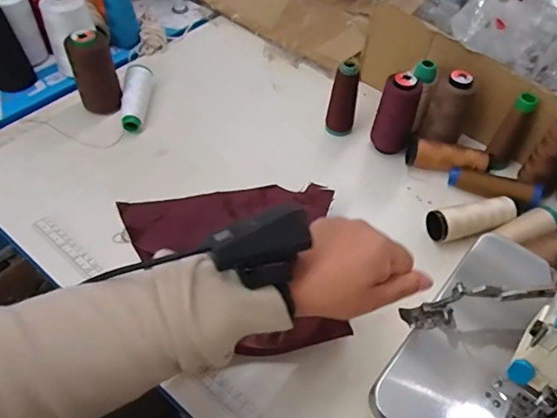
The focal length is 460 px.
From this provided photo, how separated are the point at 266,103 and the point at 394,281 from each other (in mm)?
423

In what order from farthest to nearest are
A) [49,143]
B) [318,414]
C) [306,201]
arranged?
[49,143] → [306,201] → [318,414]

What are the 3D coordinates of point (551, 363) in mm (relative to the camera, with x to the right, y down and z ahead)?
(168, 95, 277)

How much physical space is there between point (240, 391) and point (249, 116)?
0.386 m

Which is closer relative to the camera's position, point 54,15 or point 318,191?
point 318,191

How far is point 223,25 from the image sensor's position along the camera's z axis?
84.6 centimetres

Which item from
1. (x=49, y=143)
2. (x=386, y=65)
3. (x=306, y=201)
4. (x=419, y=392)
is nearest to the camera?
(x=419, y=392)

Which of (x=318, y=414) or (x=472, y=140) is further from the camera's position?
(x=472, y=140)

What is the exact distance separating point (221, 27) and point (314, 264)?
0.637 m

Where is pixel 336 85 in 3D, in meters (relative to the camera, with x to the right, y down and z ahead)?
(0.078, -0.168, 0.625)

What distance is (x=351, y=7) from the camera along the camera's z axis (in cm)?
94.2

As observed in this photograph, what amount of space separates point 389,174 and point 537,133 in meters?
0.197

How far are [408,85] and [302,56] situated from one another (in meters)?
0.243

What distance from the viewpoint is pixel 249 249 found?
0.310 metres

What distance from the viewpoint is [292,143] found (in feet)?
2.205

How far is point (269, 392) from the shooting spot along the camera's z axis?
17.57 inches

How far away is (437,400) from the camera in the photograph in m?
0.351

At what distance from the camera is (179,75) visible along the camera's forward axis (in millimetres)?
719

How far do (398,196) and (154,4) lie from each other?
56.5 centimetres

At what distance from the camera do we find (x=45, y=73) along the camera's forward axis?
0.712 metres

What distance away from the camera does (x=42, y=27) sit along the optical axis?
67.5 cm

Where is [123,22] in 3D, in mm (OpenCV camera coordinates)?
(-249, -300, 757)

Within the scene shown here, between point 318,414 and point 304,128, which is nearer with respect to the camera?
point 318,414
